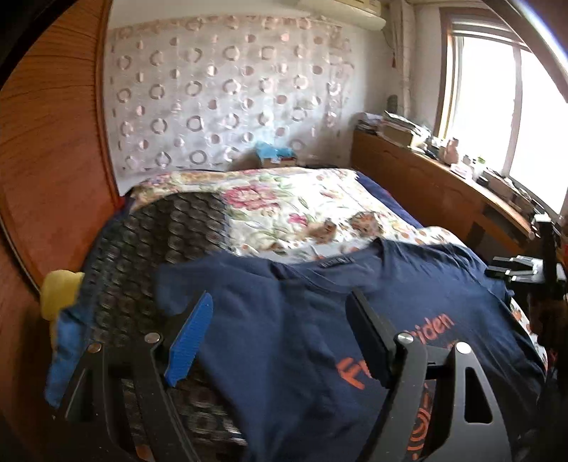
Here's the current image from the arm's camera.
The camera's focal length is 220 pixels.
camera depth of the spot at (320, 159)	2.07m.
the spot at (238, 114) camera range	1.64m.
the spot at (191, 106) range from camera	1.48m.
